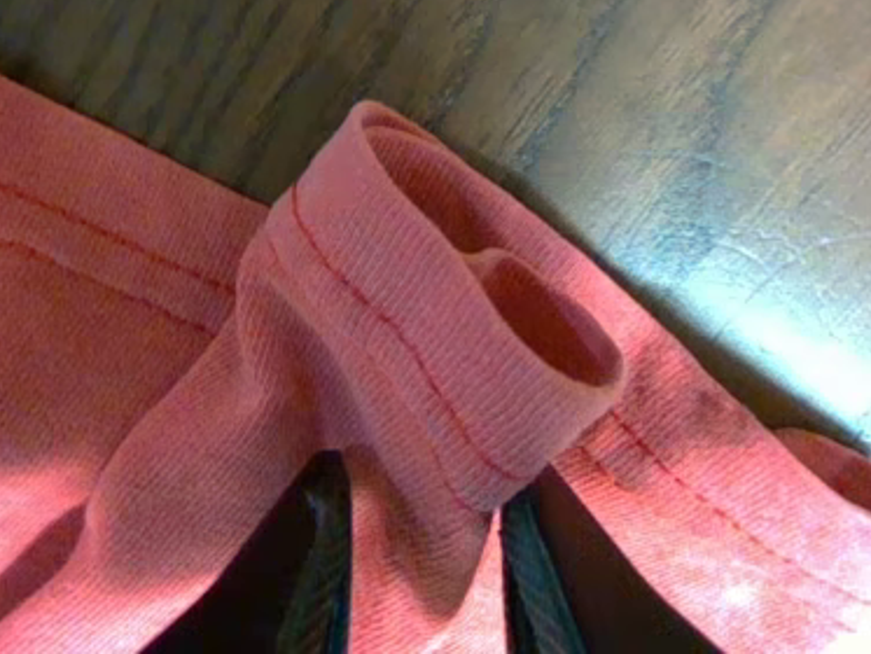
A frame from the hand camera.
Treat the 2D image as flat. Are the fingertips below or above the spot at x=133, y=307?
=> Below.
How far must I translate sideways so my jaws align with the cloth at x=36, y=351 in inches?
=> 1.9 inches left.
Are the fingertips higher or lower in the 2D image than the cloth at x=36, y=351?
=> Lower.
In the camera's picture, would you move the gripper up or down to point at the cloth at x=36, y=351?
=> Up.
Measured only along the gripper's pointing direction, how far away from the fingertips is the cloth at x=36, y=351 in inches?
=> ~0.3 inches.
